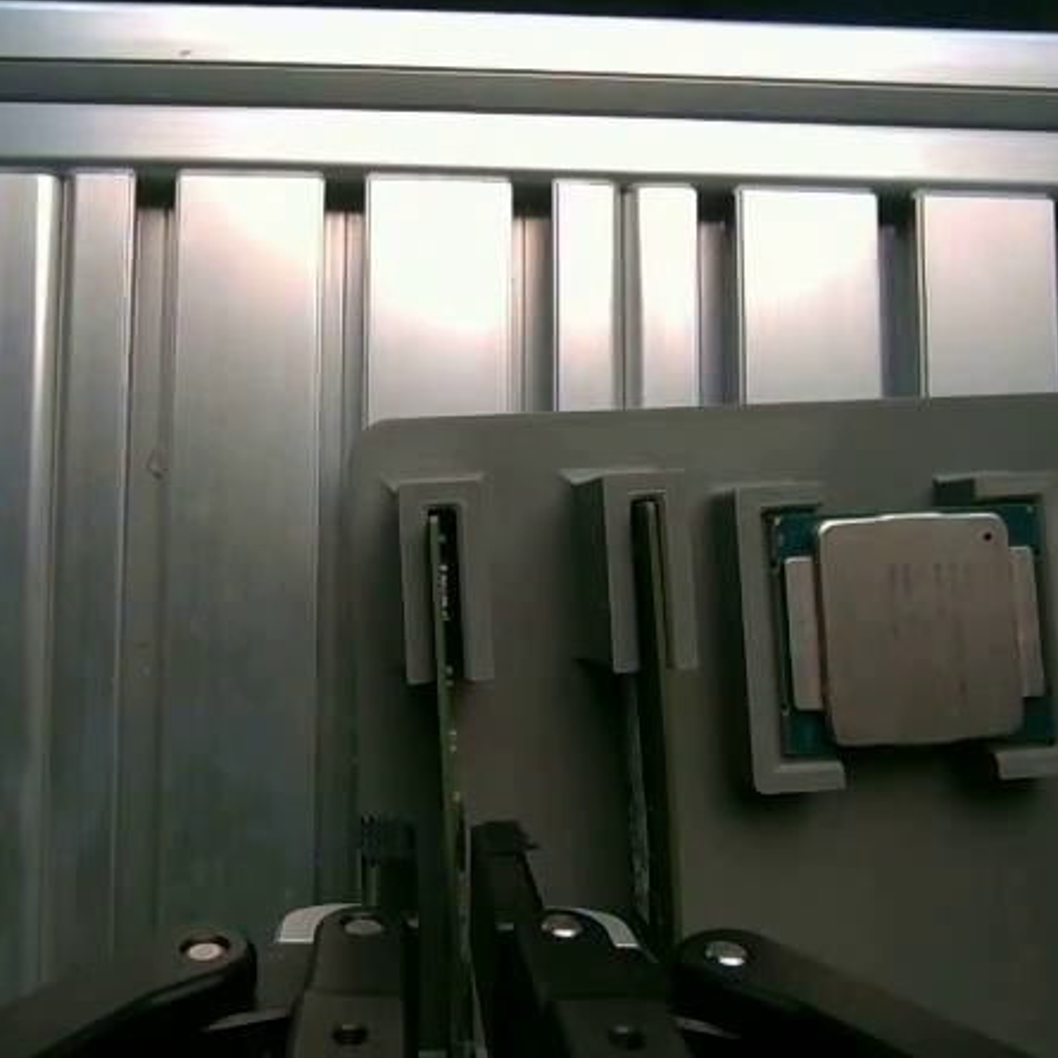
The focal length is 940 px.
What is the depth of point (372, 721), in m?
0.185
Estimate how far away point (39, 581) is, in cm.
18.8
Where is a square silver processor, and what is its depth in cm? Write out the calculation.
Location: (914, 588)
Endpoints: (911, 513), (927, 744)
Size in pixels = √((927 - 911)² + (744 - 513)²) = 232 px
Physical size ≈ 4.3 cm
Depth = focal length · physical size / size in pixels = 940 · 4.3 / 232 = 17.4 cm
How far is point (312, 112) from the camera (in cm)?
19.8
